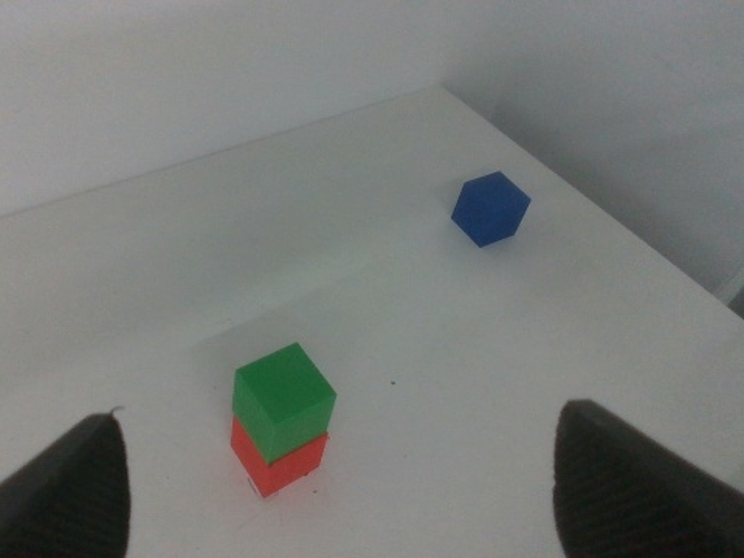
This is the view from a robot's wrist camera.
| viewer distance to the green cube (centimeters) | 45.1 |
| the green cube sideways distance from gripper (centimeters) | 2.6 left |
